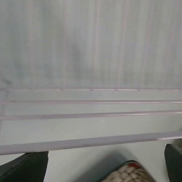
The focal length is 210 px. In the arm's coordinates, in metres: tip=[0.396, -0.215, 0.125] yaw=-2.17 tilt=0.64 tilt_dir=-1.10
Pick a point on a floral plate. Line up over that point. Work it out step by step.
Floral plate: pixel (132, 181)
Where the gripper would land: (77, 107)
Error right in the picture ~ 0.071 m
Error up in the picture ~ -0.113 m
Picture right, in the arm's axes = (cos(yaw), sin(yaw)) = (cos(-2.17), sin(-2.17)) = (-0.564, -0.826)
Picture up, in the arm's axes = (-sin(yaw), cos(yaw)) = (0.826, -0.564)
Move = error right * picture right + error up * picture up = 0.071 * (-0.564, -0.826) + (-0.113) * (0.826, -0.564) = (-0.133, 0.005) m
Goal = tip + move = (0.396, -0.215) + (-0.133, 0.005) = (0.263, -0.210) m
Distance to move = sqrt((-0.133)**2 + 0.005**2) = 0.133 m
Lined up already (within 0.02 m)? 0.133 >= 0.02, so no
